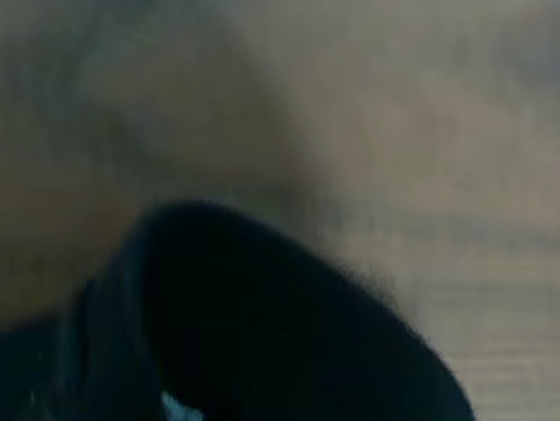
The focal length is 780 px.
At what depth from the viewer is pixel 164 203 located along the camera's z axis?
0.544ft

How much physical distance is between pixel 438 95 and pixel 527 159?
24mm

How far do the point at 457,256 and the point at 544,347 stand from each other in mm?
26

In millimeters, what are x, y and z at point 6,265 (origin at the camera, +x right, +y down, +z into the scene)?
(-57, 12, 156)

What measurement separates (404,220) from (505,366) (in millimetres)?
37

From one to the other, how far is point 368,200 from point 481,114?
32 mm

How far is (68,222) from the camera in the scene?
0.16 m

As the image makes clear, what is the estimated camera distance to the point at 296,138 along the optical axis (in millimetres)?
174

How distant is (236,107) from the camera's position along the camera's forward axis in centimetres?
17.1

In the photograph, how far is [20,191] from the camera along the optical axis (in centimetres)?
15.8

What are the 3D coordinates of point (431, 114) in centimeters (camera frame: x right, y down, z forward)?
(3.2, -2.1, 18.1)

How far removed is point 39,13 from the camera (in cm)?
16.1

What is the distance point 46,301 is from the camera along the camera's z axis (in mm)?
158

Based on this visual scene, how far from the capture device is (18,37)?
0.16 meters

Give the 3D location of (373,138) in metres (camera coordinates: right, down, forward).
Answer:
(0.019, -0.016, 0.178)

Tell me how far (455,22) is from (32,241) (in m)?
0.10

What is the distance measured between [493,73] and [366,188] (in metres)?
0.04

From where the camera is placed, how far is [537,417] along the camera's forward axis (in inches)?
7.21
